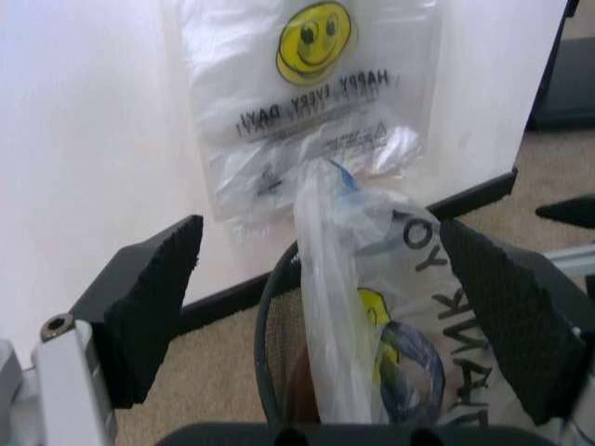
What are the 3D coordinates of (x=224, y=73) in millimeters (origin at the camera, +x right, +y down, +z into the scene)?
(-82, -132, 345)

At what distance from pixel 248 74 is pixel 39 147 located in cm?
26.3

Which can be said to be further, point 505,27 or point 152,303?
point 505,27

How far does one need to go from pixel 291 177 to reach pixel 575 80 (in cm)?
104.7

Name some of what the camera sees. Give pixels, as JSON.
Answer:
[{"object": "bunched bag", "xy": [352, 307]}]

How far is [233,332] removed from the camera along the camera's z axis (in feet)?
1.867

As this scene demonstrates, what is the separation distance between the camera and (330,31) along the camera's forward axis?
376 mm

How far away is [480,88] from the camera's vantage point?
0.560 m

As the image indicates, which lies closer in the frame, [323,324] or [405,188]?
[323,324]

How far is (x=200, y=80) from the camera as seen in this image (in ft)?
1.112

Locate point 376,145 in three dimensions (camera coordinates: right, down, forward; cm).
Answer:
(12.6, -9.4, 46.6)

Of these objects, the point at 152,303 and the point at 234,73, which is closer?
the point at 152,303

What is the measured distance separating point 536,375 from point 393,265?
24.1 centimetres

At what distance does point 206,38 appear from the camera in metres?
0.327

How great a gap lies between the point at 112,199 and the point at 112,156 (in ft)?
0.162

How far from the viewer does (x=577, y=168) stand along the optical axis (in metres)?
0.764

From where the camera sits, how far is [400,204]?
332 millimetres

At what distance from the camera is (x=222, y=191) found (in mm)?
385
